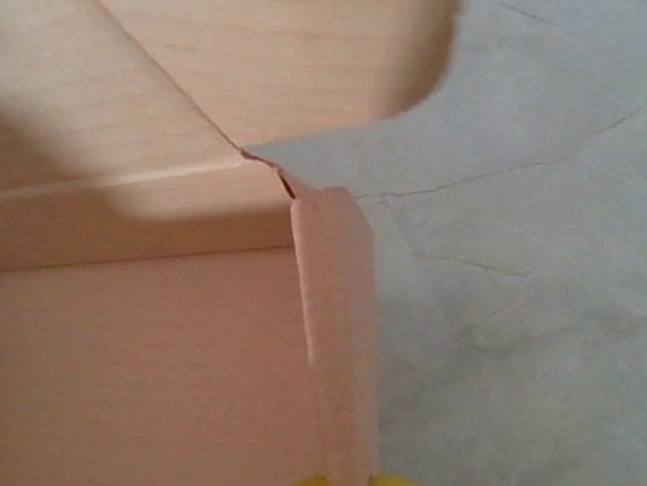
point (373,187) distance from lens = 16.3 cm
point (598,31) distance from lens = 14.5 cm
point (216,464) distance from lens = 13.2 cm
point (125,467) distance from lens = 14.2 cm
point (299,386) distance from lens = 12.8 cm
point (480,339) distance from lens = 14.3 cm
